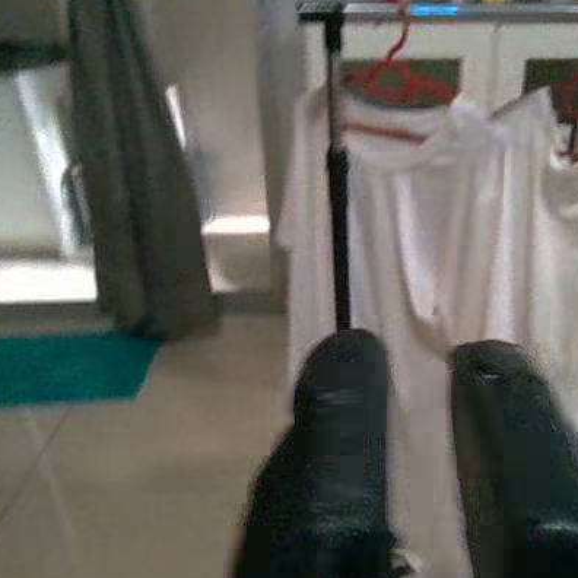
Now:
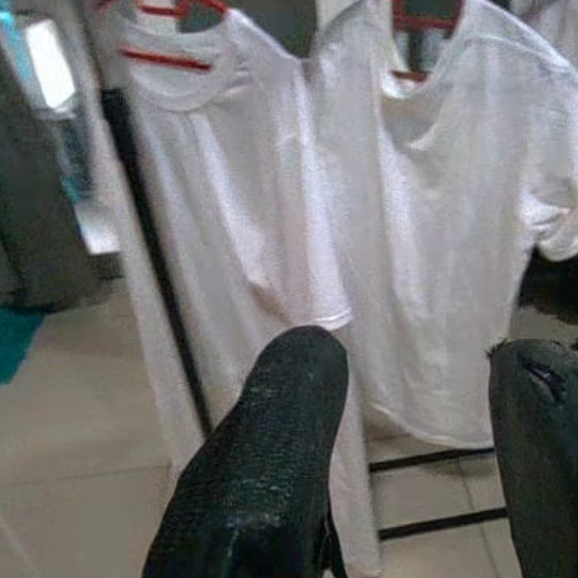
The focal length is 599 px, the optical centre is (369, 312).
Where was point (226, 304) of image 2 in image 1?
[395, 335]
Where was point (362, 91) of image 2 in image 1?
[524, 166]
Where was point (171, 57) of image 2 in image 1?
[388, 130]
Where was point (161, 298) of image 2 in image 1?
[334, 326]
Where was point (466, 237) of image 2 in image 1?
out of view
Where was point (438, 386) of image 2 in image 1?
hidden
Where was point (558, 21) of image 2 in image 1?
out of view
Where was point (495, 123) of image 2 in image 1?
out of view
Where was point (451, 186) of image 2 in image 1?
out of view
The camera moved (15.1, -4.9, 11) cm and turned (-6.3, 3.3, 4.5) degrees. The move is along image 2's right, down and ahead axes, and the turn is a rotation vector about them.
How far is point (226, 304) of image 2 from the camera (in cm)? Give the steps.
Match in image 1: (395, 335)
Lens distortion: small
With the camera's turn undone = (395, 335) rotated by (6.3, -3.3, -4.5) degrees = (360, 268)
Shift in x = 360 - 226 = 134 px
Pixels from centre = 360 - 369 = -9 px
Depth = (focal length * move right - pixels from centre * move ahead) / shift = (599 * 15.1 - (-9) * 11) / 134 = (9044.9 - (-99)) / 134 = 9143.9 / 134 = 68.2 cm
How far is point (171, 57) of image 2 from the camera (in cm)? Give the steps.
Match in image 1: (388, 130)
Lens distortion: small
With the camera's turn undone = (388, 130) rotated by (6.3, -3.3, -4.5) degrees = (336, 56)
Shift in x = 336 - 171 = 165 px
Pixels from centre = 336 - 369 = -33 px
Depth = (focal length * move right - pixels from centre * move ahead) / shift = (599 * 15.1 - (-33) * 11) / 165 = (9044.9 - (-363)) / 165 = 9407.9 / 165 = 57.0 cm
